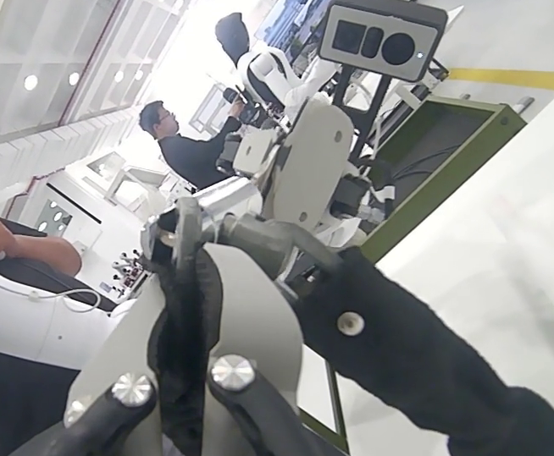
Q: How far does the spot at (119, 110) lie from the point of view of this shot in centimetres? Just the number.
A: 623
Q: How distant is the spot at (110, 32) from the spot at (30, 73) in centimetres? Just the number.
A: 150
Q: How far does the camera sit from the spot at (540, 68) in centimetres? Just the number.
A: 272
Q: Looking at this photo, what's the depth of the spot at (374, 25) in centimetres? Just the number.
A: 26
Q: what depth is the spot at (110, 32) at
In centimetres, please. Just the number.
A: 588
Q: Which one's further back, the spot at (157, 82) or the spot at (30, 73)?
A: spot at (157, 82)
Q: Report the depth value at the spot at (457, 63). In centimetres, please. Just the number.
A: 390
